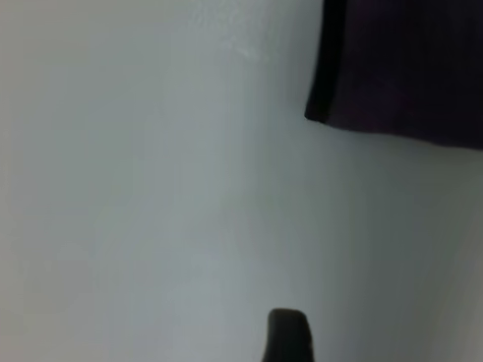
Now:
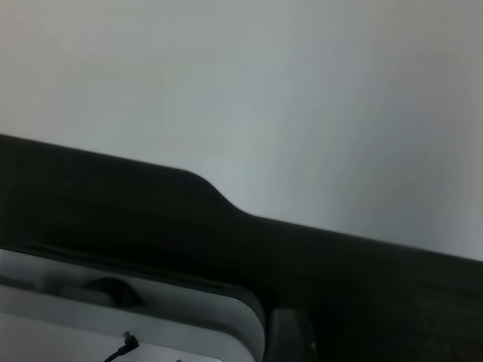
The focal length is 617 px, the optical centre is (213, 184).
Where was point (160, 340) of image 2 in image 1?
out of view
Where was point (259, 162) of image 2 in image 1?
out of view
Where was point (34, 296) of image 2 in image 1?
out of view
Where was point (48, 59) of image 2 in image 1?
out of view
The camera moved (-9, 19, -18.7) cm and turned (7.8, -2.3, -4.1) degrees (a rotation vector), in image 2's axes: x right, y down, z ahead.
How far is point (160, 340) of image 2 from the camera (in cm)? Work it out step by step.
In image 1: out of view, so can't triangulate
Depth ≈ 58.3 cm
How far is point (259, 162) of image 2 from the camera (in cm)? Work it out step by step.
In image 1: out of view, so can't triangulate
Depth ≈ 49.4 cm
